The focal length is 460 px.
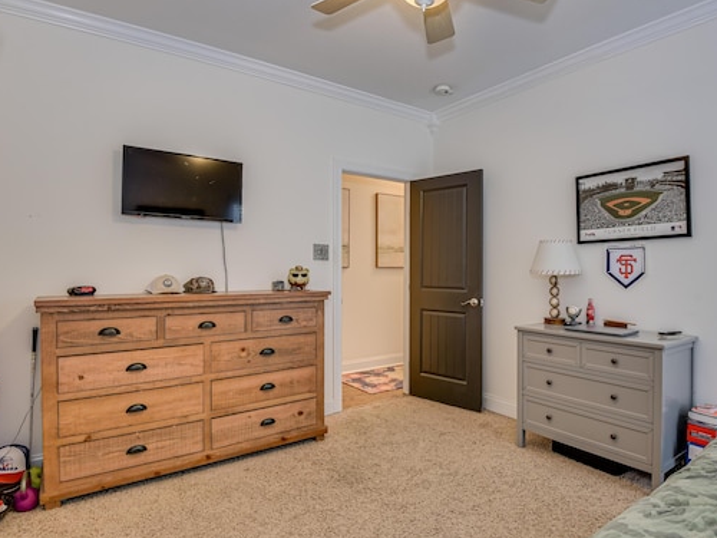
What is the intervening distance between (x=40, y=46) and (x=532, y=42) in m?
3.02

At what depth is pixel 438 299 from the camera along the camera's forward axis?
4.12 meters

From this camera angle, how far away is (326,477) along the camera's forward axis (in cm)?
268

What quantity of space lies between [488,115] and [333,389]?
2.67 m

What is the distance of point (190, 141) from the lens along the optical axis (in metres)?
3.28

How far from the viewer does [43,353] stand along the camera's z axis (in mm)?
2395

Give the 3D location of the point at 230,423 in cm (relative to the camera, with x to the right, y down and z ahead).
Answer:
(-77, 94, 288)

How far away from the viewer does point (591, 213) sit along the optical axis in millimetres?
3112

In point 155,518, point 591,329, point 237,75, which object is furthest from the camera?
point 237,75

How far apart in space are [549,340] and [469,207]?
1425 millimetres

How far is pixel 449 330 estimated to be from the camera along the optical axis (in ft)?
13.2

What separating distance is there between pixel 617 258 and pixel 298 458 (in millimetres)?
2449

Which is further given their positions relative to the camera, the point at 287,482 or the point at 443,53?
the point at 443,53

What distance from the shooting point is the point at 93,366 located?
2.51m

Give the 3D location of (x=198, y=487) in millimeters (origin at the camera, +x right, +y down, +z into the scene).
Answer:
(-861, 1187, 2599)

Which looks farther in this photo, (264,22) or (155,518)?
(264,22)

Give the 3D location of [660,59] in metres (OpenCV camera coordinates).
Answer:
(1.89, -1.31, 2.75)

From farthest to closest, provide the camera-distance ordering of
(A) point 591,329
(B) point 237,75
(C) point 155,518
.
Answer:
(B) point 237,75 > (A) point 591,329 > (C) point 155,518

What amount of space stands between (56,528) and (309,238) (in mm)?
2308

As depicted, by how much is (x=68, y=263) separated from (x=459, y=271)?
2809 mm

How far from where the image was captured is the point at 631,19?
2.68 meters

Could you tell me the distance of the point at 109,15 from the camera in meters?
2.89

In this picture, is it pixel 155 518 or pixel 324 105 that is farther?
pixel 324 105
